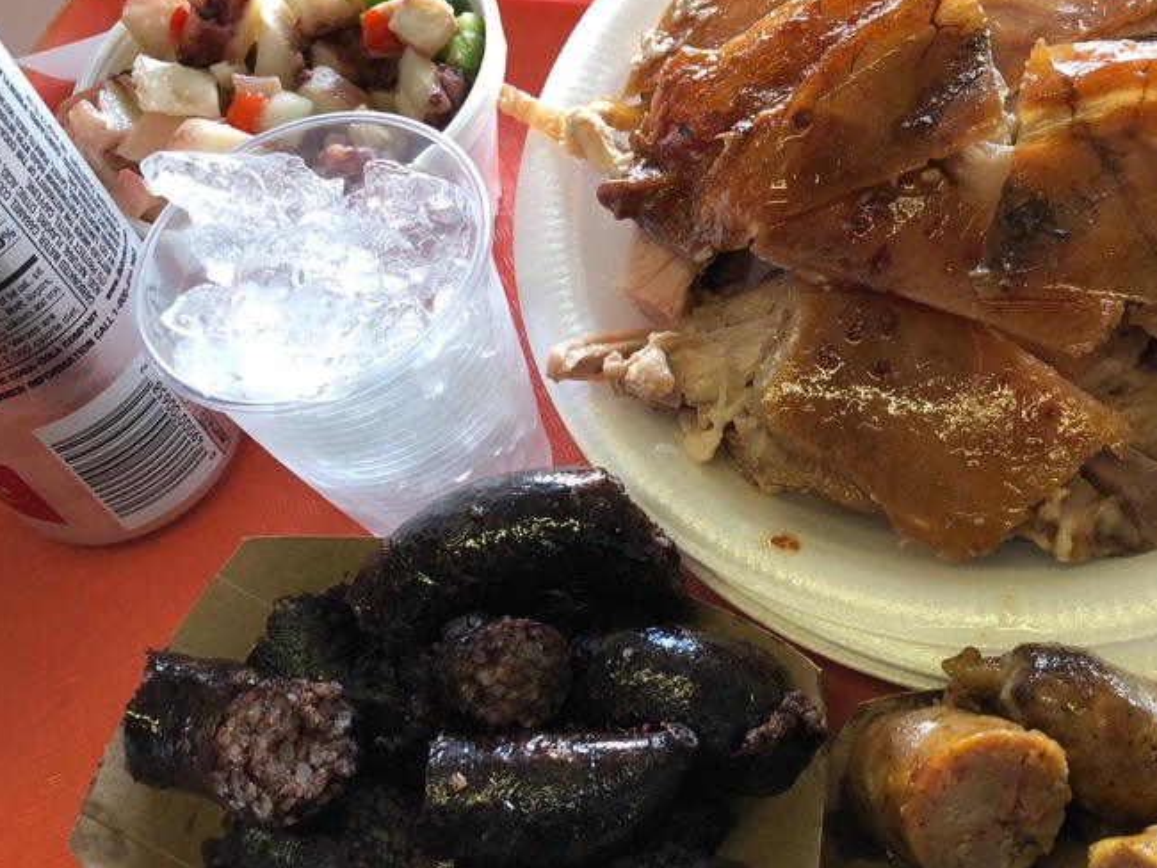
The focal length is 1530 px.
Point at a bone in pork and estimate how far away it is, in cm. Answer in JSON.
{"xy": [1054, 520], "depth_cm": 33.3}
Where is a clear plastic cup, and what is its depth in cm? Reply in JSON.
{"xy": [406, 381], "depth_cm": 32.1}
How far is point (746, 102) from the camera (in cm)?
34.4
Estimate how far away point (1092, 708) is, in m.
0.286
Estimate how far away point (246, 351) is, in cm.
31.8
